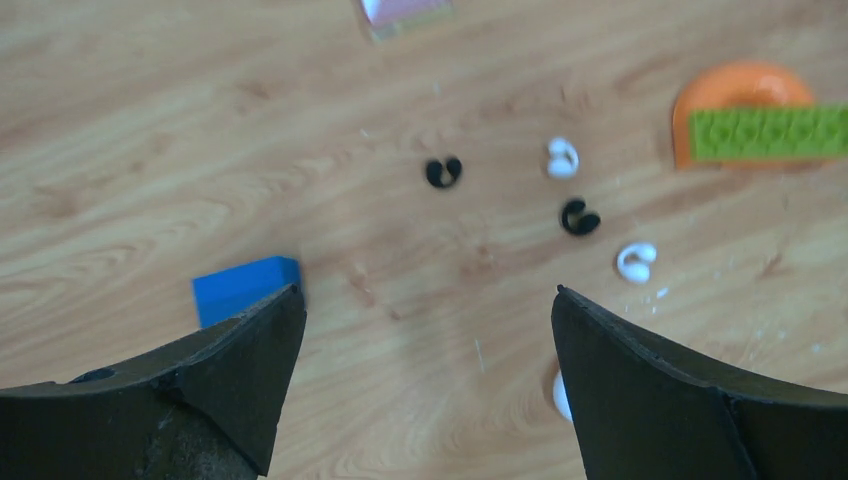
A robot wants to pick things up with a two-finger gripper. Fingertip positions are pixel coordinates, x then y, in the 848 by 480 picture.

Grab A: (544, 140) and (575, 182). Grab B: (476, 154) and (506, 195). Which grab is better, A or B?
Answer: A

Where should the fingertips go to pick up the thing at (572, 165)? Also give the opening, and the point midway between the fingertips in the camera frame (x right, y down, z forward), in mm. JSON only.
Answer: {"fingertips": [[533, 136], [590, 185]], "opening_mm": 55, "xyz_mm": [93, -60, 310]}

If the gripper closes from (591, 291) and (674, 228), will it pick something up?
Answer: Yes

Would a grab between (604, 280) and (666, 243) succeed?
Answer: Yes

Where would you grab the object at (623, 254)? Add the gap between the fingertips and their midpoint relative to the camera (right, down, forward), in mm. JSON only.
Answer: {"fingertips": [[631, 218], [636, 309]], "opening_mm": 63, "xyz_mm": [139, 13, 296]}

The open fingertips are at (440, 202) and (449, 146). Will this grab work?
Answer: No

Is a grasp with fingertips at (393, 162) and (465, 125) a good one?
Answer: No

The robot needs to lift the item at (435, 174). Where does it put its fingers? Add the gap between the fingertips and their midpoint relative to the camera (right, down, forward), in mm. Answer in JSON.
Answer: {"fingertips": [[401, 186], [488, 158]], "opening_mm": 67, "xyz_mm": [9, -53, 318]}

